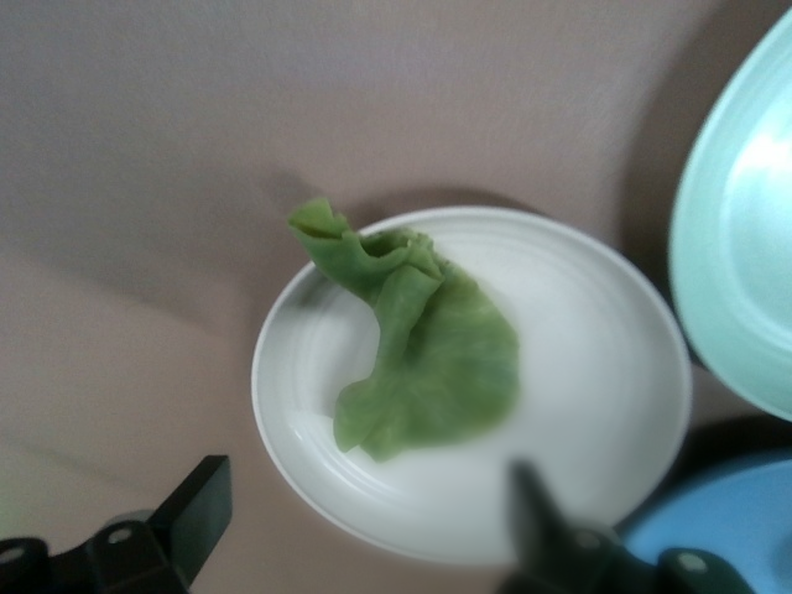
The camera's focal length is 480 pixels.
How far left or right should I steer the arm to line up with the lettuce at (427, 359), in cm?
2.3 right
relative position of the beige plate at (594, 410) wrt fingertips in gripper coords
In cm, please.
10.4 right, 0.4 up and 6.7 forward
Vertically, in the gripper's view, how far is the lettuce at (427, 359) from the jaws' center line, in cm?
3.1 up
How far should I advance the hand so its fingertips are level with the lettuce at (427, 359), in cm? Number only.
6.1
